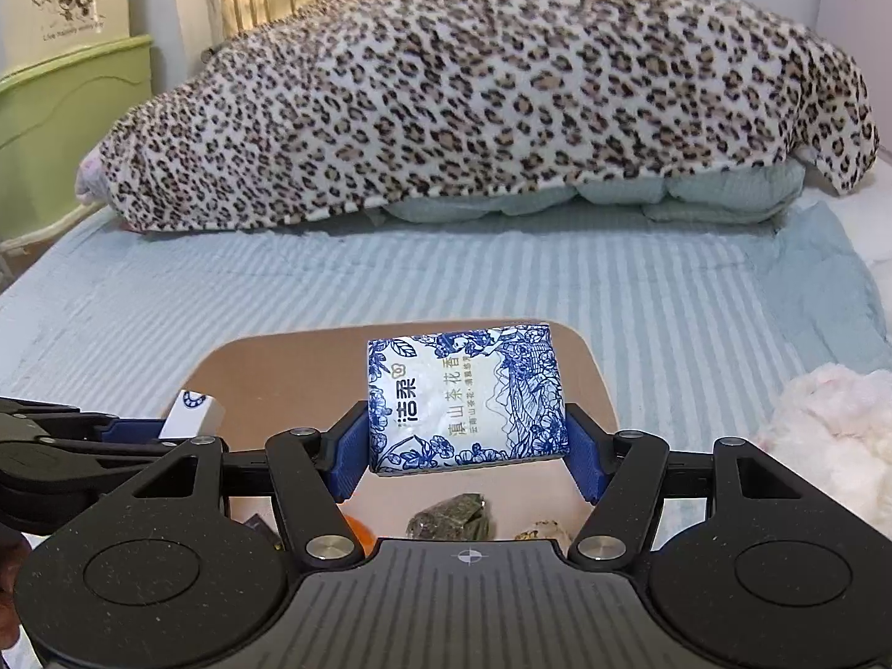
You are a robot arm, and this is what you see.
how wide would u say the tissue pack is Around 5.5 cm across.
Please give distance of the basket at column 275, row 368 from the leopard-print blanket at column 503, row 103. Around 43.0 cm.
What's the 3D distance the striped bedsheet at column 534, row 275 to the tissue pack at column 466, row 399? Best guess: 45.6 cm.
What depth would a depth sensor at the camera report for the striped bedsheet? It's about 57.2 cm away.
